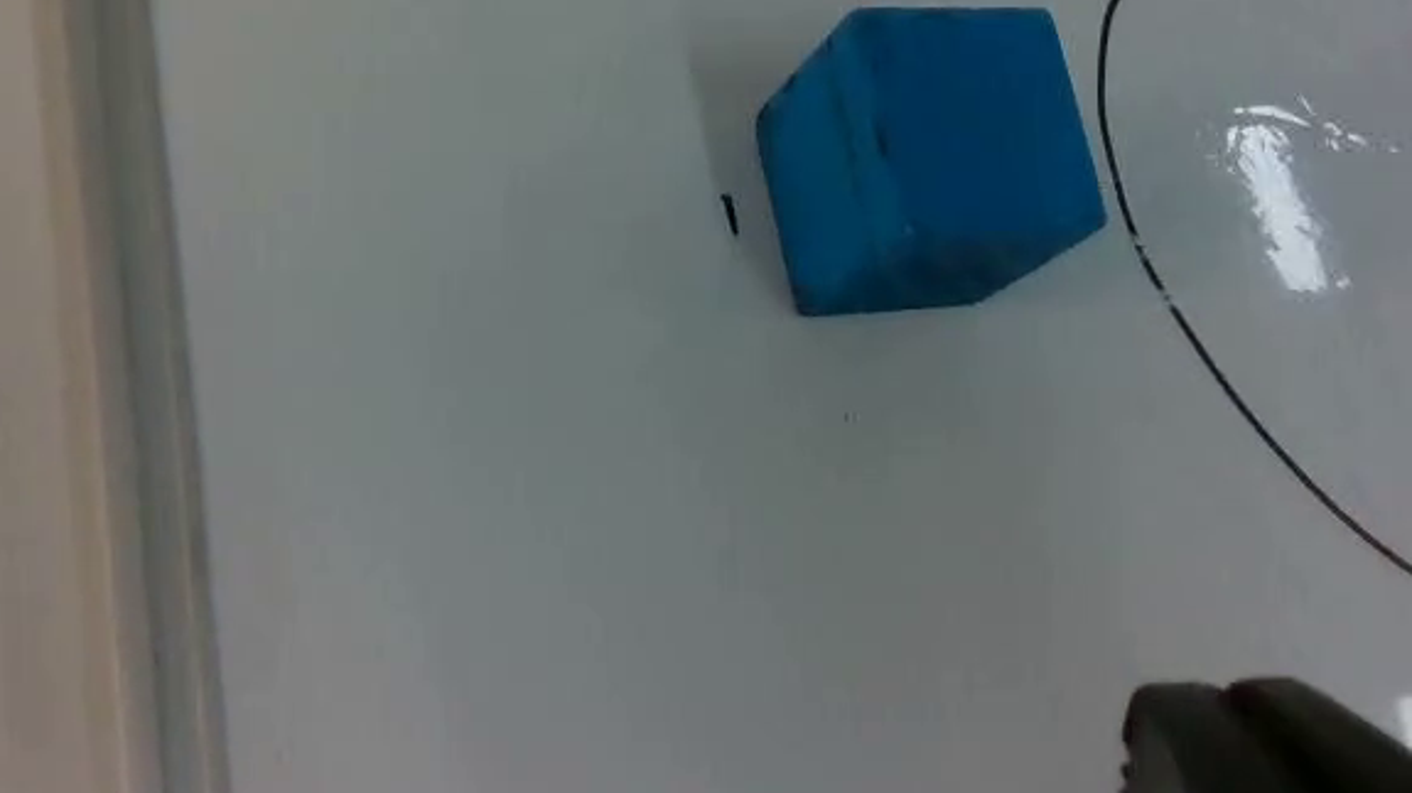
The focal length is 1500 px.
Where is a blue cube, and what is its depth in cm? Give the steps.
Location: (934, 155)
Endpoints: (766, 190), (1082, 118)
Span in pixels = √((1082 - 766)² + (190 - 118)²) = 324 px
Actual span ≈ 7.2 cm
Distance from the camera = focal length · actual span / span in pixels = 1500 · 7.2 / 324 = 33.3 cm
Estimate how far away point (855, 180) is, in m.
0.32
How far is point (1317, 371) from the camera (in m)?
0.41
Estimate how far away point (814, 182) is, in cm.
33.8
